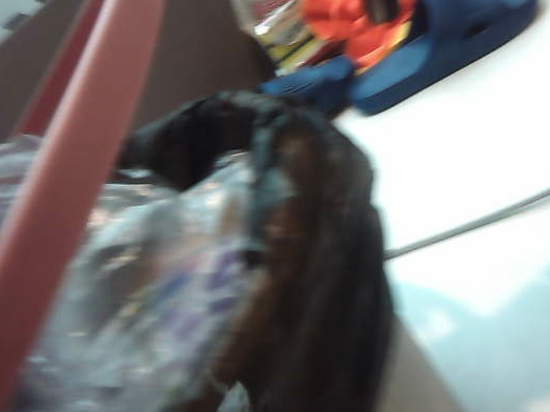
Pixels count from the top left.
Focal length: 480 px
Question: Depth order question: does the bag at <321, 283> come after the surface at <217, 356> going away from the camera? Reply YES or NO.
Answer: YES.

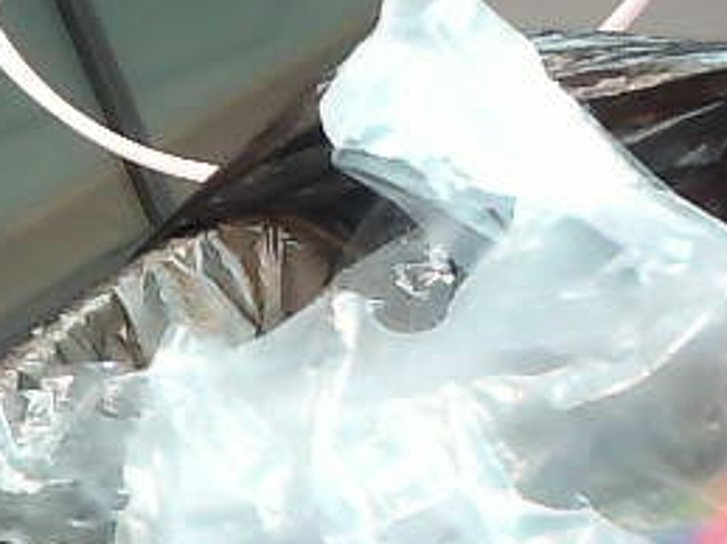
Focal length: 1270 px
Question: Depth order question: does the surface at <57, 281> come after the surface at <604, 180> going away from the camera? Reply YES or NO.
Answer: YES.

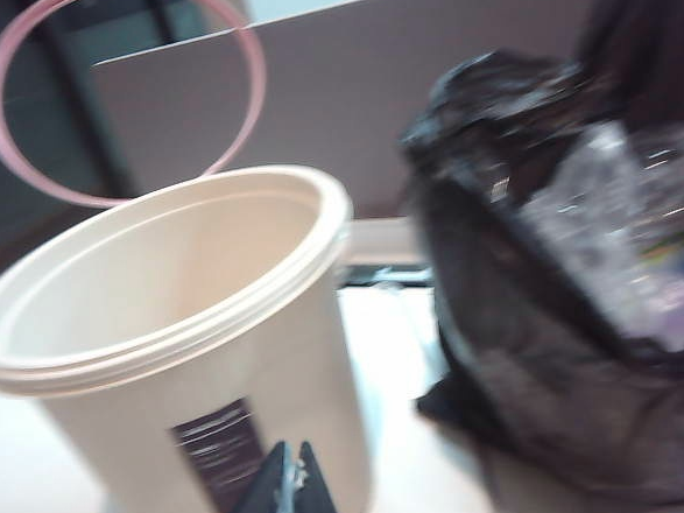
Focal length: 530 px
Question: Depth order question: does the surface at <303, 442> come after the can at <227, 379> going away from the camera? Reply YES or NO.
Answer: YES.

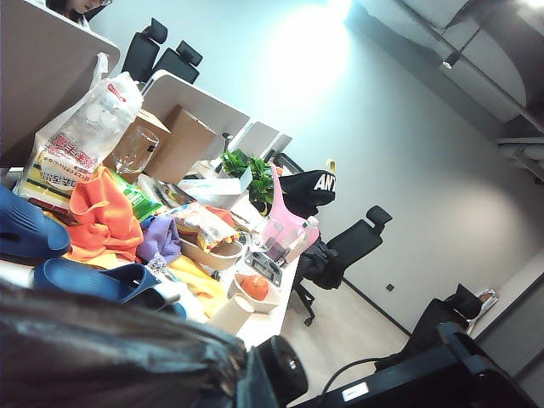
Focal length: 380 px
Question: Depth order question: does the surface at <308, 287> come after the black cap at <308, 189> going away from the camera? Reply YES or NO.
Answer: YES.

